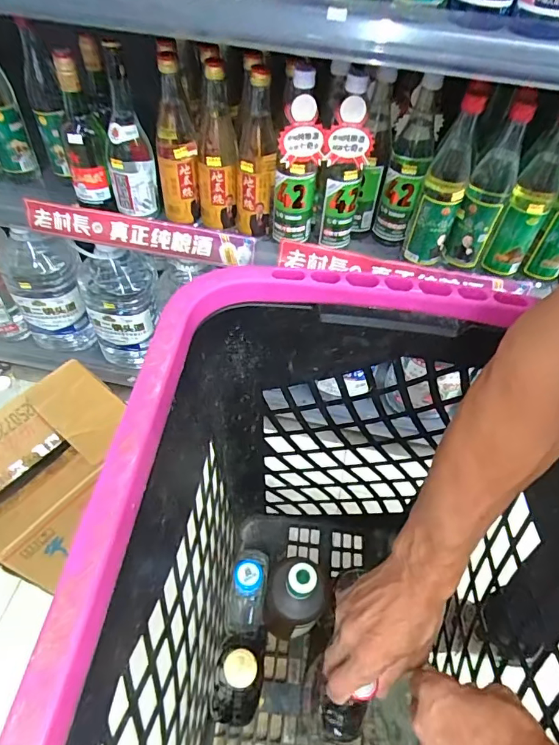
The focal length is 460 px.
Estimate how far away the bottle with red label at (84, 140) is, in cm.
70.7
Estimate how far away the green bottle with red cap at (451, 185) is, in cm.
66.2
